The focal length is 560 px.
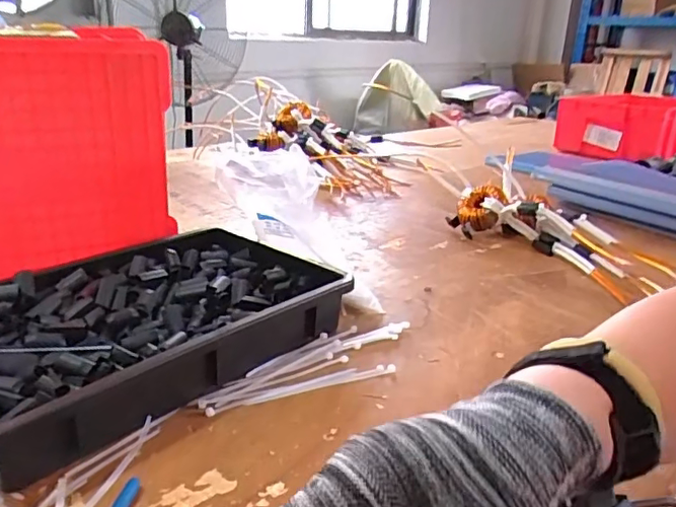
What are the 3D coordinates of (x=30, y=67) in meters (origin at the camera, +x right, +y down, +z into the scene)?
(-0.321, -0.195, 0.579)

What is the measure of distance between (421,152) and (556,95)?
1160 millimetres

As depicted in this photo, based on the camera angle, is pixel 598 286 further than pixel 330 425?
Yes

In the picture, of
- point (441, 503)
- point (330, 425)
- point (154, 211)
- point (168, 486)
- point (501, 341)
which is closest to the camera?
point (441, 503)

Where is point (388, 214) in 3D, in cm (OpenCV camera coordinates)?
(9.1, -7.0, 101.9)

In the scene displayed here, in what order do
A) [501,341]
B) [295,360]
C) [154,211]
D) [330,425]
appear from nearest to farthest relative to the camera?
1. [330,425]
2. [295,360]
3. [501,341]
4. [154,211]

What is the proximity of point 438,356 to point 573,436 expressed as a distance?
35.1 centimetres

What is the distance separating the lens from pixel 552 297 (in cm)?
71.9

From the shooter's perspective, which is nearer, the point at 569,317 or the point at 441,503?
the point at 441,503

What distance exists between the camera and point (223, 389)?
1.620 feet

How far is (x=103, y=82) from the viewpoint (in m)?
0.62

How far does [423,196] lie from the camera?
3.698 ft

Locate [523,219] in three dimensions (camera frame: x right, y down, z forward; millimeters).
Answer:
(278, -51, 852)

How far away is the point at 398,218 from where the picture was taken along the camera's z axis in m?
1.00

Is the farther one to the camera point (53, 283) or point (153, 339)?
point (53, 283)

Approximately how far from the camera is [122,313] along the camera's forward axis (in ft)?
1.78

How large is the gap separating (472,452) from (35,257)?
1.996ft

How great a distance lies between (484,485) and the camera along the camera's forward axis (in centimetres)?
19.5

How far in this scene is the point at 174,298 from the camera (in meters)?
0.59

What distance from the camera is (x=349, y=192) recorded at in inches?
43.94

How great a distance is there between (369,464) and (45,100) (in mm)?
565

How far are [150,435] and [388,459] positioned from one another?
0.31 metres

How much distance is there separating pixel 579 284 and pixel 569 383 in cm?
54.9
